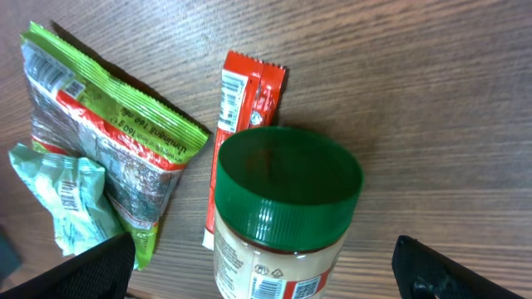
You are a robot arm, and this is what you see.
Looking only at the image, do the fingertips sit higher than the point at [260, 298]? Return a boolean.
True
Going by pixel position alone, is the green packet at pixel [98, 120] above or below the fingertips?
Above
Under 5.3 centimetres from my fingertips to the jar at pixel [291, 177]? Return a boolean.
True
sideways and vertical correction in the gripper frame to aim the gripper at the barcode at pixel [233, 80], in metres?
Left: 0.016 metres, then up: 0.044 metres
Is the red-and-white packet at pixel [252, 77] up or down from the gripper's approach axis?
Up
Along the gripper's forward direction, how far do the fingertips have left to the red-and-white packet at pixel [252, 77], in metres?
0.075 metres
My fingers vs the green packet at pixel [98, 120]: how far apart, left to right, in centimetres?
Left: 10.7 centimetres
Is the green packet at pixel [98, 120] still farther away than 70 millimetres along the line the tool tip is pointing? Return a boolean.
True
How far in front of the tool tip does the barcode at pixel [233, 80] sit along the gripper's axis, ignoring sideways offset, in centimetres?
7.7 centimetres
